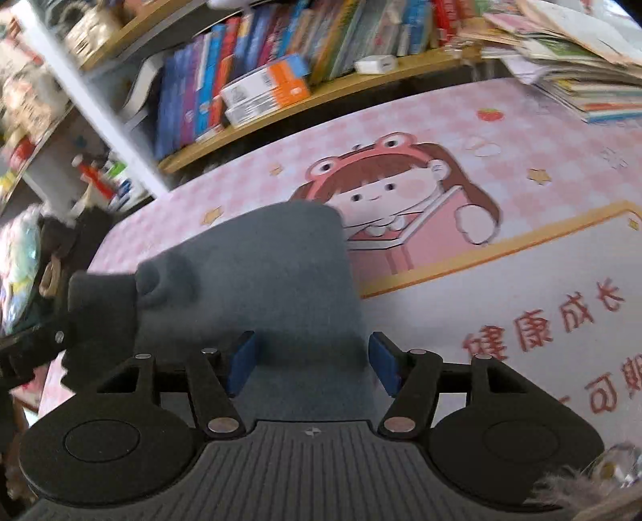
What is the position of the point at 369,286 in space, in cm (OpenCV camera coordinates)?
(4.5, 1.5, 22.9)

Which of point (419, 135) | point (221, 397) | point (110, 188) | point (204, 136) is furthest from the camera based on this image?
point (110, 188)

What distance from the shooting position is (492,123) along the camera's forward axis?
28.9 cm

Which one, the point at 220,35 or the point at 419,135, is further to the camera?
the point at 220,35

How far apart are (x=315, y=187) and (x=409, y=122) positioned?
165 millimetres

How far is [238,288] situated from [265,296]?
0.018 metres

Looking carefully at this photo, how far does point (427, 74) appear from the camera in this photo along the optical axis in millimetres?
408

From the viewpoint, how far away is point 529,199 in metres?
0.209

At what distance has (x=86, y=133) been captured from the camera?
68.0cm

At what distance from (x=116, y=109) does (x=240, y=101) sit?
0.947 ft

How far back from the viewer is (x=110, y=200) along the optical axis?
26.56 inches

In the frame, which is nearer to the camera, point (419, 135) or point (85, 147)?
point (419, 135)

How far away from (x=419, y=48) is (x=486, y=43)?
5.39 inches

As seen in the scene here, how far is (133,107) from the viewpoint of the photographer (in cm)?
43.5

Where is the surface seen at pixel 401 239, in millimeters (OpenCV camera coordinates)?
(75, -24, 244)

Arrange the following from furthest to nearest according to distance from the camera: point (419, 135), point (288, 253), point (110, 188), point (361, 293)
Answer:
point (110, 188) > point (419, 135) > point (361, 293) > point (288, 253)

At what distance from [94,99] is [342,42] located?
1.498 ft

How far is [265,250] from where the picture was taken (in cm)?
16.6

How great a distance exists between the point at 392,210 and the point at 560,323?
0.177 meters

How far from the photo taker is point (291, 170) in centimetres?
38.7

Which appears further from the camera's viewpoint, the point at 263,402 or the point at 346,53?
the point at 346,53

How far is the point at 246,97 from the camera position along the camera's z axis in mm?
439

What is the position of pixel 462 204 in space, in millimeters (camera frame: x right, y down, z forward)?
(134, -56, 239)
